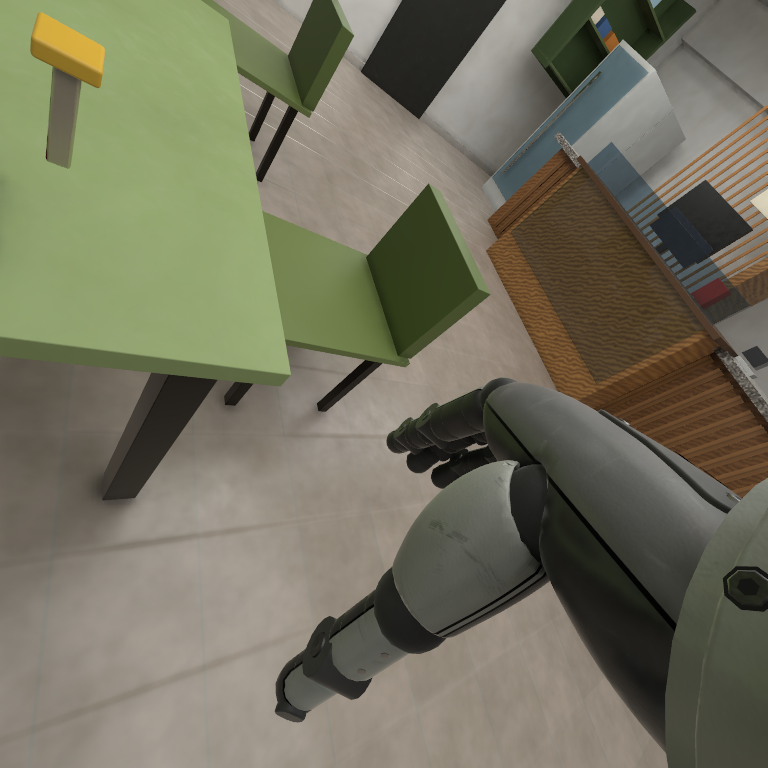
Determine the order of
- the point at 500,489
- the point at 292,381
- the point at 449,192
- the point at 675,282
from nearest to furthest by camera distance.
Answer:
the point at 500,489 < the point at 292,381 < the point at 675,282 < the point at 449,192

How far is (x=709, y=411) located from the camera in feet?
9.44

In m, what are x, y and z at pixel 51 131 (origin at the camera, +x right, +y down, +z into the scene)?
(-0.289, -0.219, 0.334)

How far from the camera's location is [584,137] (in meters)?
4.30

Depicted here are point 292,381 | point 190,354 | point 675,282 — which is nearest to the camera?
point 190,354

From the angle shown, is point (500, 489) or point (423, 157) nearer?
point (500, 489)

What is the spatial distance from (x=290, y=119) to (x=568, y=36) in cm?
409.0

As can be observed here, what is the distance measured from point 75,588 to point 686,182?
6751 millimetres

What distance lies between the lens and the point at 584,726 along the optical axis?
1.56 metres

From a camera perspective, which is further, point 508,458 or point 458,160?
point 458,160

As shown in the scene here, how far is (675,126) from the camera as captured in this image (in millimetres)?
4495

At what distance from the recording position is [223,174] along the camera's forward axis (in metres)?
0.67

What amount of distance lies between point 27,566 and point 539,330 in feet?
11.45

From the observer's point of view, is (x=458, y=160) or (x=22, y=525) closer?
(x=22, y=525)

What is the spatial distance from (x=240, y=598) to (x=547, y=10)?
6264 millimetres

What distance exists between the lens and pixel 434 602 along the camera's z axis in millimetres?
77

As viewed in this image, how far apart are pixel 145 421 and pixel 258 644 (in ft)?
2.31

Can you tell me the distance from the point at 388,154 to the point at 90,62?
375.8cm

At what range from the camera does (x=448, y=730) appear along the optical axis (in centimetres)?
120.2

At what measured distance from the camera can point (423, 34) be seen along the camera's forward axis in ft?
13.72

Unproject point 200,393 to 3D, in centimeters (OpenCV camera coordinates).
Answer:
(-29.9, 1.5, 62.6)

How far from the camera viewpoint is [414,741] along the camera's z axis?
1.12 metres

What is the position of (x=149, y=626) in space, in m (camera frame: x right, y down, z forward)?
(-0.538, 0.557, 0.883)
